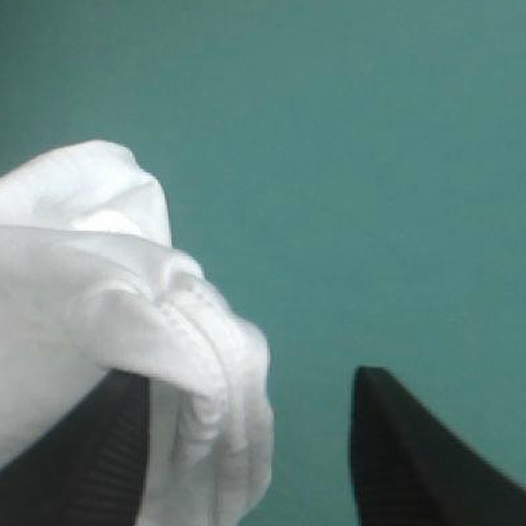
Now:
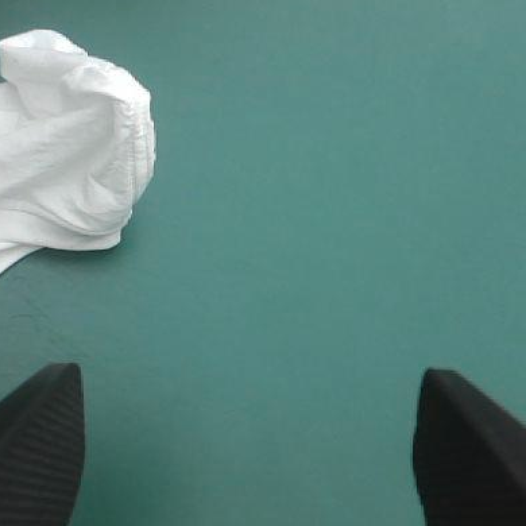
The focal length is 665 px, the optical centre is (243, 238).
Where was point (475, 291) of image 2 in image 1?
out of view
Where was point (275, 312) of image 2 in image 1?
out of view
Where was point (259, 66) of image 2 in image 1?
[453, 185]
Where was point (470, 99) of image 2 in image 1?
out of view
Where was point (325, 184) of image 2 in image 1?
out of view
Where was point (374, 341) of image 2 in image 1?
out of view
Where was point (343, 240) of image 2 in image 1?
out of view
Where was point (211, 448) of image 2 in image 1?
out of view
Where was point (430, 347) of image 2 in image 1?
out of view
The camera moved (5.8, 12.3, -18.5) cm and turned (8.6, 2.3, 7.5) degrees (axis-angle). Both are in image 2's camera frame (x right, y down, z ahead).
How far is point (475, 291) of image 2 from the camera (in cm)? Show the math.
Match in image 1: out of view, so can't triangulate
Depth ≈ 42.2 cm
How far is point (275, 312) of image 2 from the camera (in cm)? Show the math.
Match in image 1: out of view, so can't triangulate
Depth ≈ 39.1 cm
